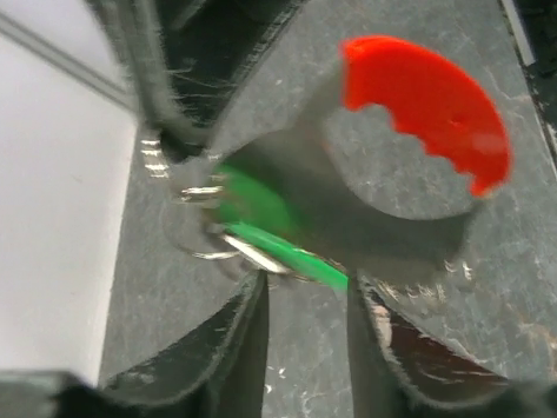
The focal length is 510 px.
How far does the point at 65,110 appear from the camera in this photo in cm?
97.1

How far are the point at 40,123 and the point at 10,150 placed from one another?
84 millimetres

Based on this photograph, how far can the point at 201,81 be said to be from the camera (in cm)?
14.4

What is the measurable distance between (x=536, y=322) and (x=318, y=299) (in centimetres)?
23.6

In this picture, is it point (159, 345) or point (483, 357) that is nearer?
point (483, 357)

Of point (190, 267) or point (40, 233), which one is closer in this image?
point (190, 267)

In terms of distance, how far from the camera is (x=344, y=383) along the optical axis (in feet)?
1.67

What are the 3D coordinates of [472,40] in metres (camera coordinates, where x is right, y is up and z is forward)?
(0.223, 0.192, 0.569)

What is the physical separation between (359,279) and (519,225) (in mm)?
371

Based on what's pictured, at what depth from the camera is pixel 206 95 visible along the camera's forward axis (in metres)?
0.14

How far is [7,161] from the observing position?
0.85 m

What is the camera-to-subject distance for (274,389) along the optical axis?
563 mm

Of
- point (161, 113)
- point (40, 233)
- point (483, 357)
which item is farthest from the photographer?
point (40, 233)

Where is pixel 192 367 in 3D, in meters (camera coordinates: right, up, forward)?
(-0.014, -0.025, 0.082)

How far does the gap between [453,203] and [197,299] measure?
1.251 feet

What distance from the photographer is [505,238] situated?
1.488 ft

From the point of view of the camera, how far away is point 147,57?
0.14m

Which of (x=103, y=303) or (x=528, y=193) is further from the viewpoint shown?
(x=103, y=303)

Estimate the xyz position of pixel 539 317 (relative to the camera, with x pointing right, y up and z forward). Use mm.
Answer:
(219, -91, 408)

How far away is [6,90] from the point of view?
89.3cm

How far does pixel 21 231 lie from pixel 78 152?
7.65 inches

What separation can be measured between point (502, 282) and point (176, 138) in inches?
15.31

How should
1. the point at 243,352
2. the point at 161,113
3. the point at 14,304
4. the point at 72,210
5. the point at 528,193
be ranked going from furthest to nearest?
the point at 72,210
the point at 14,304
the point at 528,193
the point at 161,113
the point at 243,352
